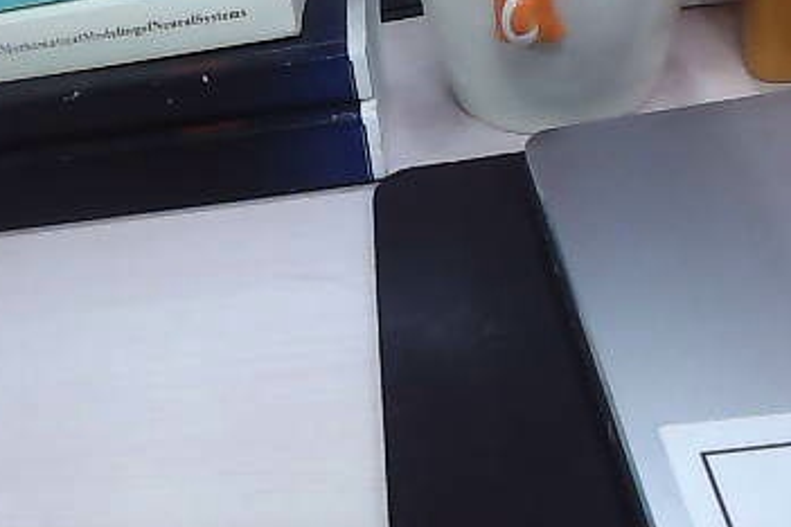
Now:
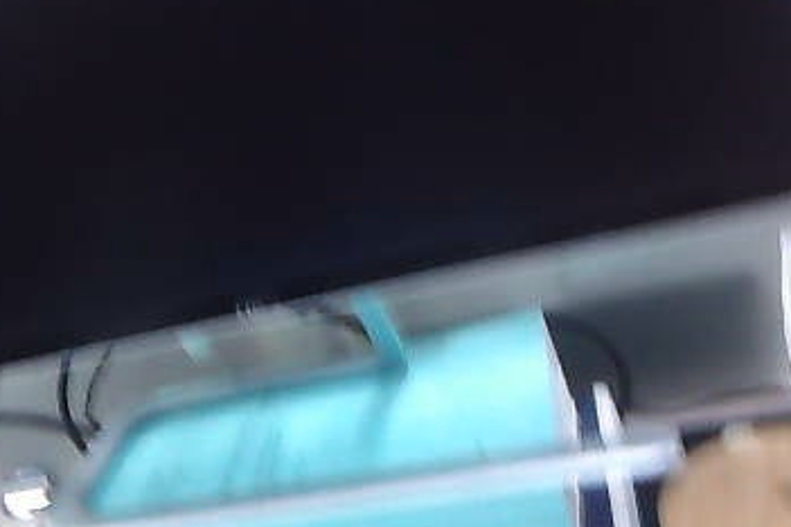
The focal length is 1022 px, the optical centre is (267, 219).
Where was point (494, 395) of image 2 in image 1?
out of view
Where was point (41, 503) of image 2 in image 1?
out of view
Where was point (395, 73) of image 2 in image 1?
out of view
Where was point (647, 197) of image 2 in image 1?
out of view
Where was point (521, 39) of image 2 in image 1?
out of view
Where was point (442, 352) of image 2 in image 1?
out of view
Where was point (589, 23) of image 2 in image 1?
out of view
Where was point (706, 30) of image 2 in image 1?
out of view
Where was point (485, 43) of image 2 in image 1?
out of view
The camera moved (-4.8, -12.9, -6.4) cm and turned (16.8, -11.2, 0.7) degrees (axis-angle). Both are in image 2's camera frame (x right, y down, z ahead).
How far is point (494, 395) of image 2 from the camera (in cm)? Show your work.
In image 1: out of view, so can't triangulate
Depth by eye ≈ 54.2 cm
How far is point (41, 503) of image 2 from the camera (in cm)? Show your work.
In image 1: out of view, so can't triangulate
Depth by eye ≈ 75.6 cm
